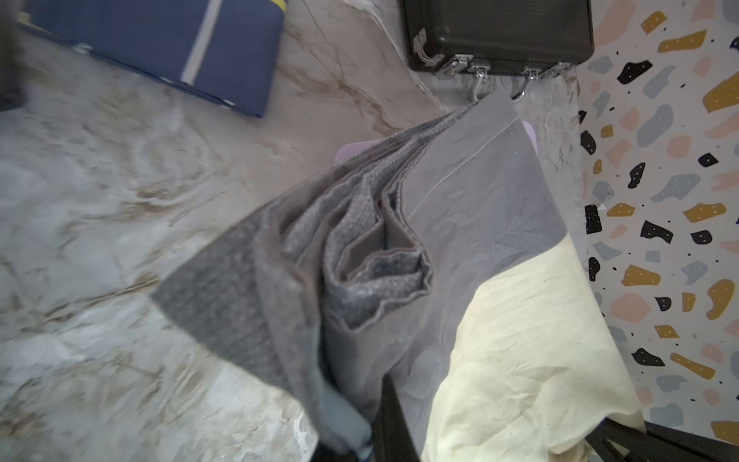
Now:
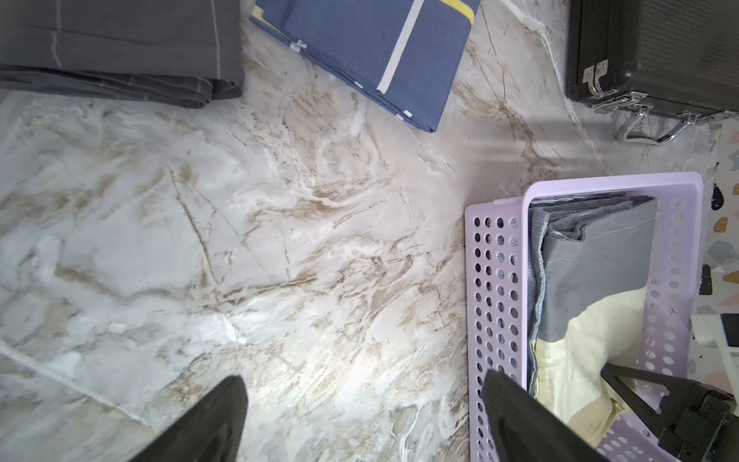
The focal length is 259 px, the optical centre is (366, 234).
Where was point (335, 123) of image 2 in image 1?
[150, 122]
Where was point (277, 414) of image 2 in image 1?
[140, 425]
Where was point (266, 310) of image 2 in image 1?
[103, 321]
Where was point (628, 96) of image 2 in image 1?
[456, 59]
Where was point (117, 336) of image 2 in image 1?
out of view
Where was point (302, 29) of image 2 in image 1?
[76, 30]
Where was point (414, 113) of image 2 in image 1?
[235, 100]
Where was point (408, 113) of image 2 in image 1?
[229, 102]
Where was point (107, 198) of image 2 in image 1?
out of view
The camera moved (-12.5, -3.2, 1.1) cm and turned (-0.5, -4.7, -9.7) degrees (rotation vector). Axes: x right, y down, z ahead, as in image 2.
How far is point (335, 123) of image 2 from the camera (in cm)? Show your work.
In image 1: (150, 122)
Lens distortion: small
Corrected for the turn = (150, 122) rotated by (0.5, 4.7, 9.7) degrees = (203, 95)
Parallax in x = 203 - 335 = -132 px
Pixels from centre = 203 - 366 = -163 px
Depth = (focal length * move right - pixels from centre * move ahead) / parallax = (259 * (-12.5) - (-163) * 1.1) / (-132) = (-3237.5 - (-179.3)) / (-132) = -3058.2 / (-132) = 23.2 cm
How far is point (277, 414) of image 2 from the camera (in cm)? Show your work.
In image 1: (140, 425)
Lens distortion: small, but non-square pixels can throw off triangulation
Depth: about 23.6 cm
